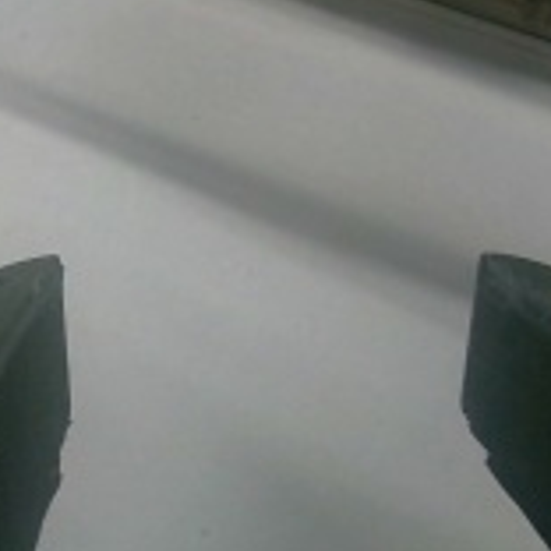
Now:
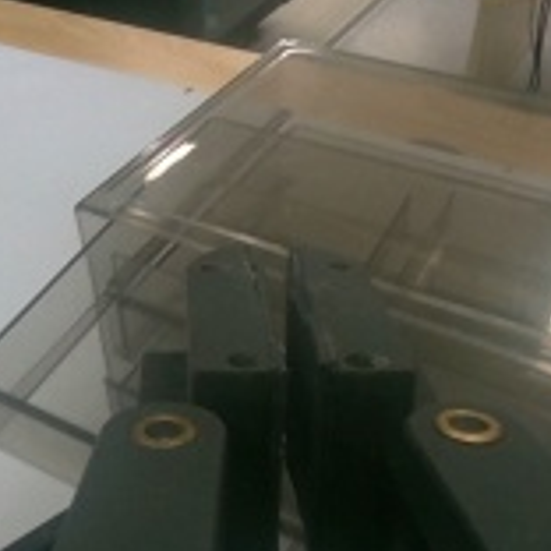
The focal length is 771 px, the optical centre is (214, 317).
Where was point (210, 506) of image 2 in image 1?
on the gripper
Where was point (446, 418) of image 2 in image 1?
on the gripper
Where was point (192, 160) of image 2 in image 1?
out of view
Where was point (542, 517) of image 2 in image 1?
on the gripper
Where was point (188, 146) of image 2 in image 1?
out of view
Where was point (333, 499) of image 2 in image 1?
on the gripper
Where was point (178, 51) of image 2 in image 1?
out of view
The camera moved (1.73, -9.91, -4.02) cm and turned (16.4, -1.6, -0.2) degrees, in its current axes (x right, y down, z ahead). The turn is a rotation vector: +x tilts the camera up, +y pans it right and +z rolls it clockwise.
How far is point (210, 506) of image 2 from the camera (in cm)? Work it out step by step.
Match in image 1: it moves with the camera, so can't triangulate
Depth: about 6.4 cm
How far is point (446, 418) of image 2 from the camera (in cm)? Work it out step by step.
Match in image 1: it moves with the camera, so can't triangulate
Depth: about 7.5 cm
